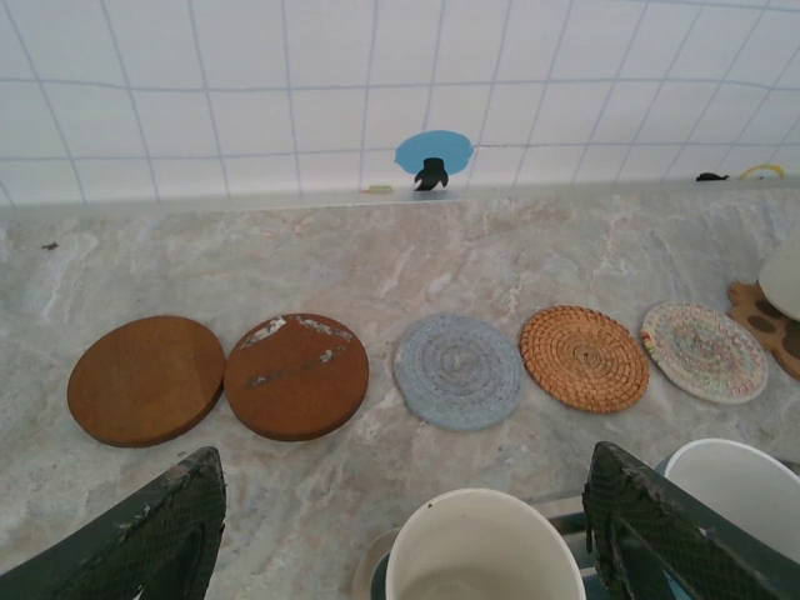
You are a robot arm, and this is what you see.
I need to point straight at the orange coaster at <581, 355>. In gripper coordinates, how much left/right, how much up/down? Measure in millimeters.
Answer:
The gripper should go 152 mm to the right and 156 mm down.
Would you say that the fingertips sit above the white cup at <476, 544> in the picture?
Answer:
Yes.
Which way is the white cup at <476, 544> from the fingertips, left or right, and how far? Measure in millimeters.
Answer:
Should be 39 mm to the right.
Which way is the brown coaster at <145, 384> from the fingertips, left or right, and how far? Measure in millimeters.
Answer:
Should be 186 mm to the left.
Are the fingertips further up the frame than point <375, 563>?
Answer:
Yes.
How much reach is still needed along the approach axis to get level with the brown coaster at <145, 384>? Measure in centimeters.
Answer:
21.7 cm more.
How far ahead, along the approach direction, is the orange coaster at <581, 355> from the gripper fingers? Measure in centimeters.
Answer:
About 27.5 cm, forward only.
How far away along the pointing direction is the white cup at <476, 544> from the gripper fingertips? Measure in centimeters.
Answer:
Something like 9.8 cm.
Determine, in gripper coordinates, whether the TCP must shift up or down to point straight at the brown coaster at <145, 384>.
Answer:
To aim directly at the brown coaster at <145, 384>, the end effector must shift, in its own frame, down.
